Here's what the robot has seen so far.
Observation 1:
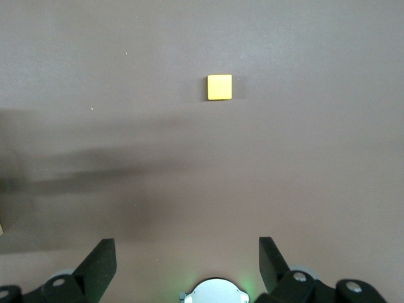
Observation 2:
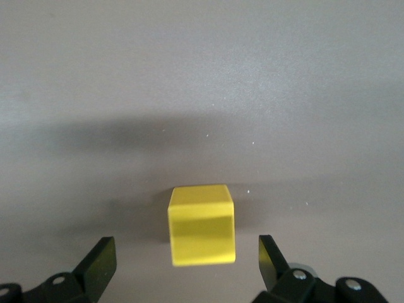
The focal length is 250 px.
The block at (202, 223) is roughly 5.0 cm across.
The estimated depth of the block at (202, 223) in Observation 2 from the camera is 18.6 cm.
